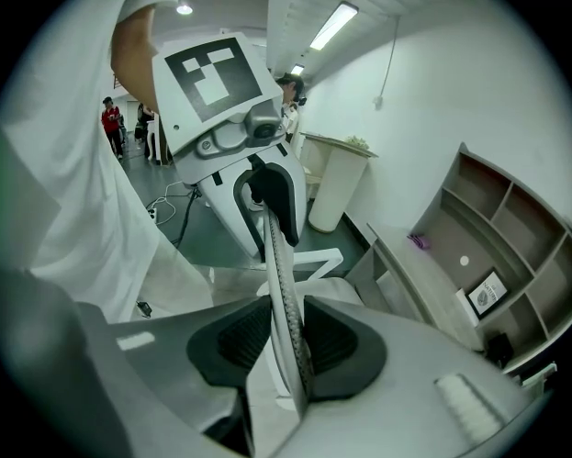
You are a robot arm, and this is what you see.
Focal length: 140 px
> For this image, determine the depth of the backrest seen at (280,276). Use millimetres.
That's 113 millimetres.
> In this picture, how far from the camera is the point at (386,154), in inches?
Roughly 35.7 inches from the viewpoint.
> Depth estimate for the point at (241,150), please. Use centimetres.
It's 10.2 centimetres away.
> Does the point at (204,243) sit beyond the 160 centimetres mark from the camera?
no
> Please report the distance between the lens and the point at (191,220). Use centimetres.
98.0 centimetres from the camera.
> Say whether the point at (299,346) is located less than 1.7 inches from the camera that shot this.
no
